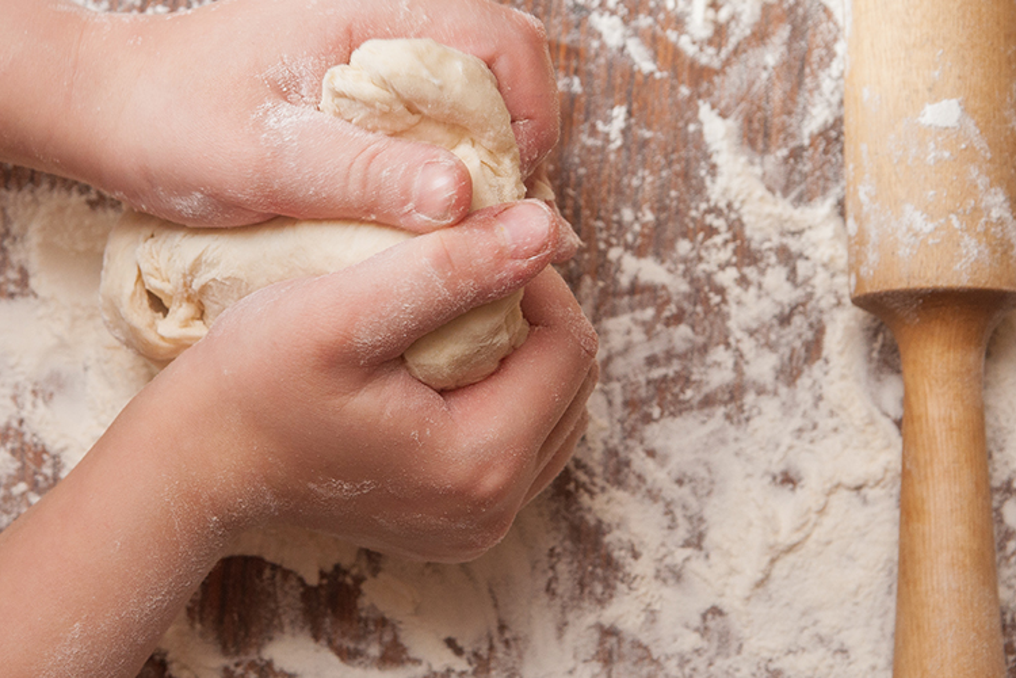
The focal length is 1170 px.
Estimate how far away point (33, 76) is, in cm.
34.4
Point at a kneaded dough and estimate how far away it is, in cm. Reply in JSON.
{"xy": [271, 251], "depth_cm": 32.5}
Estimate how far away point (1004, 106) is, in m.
0.358
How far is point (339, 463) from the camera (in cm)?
31.5
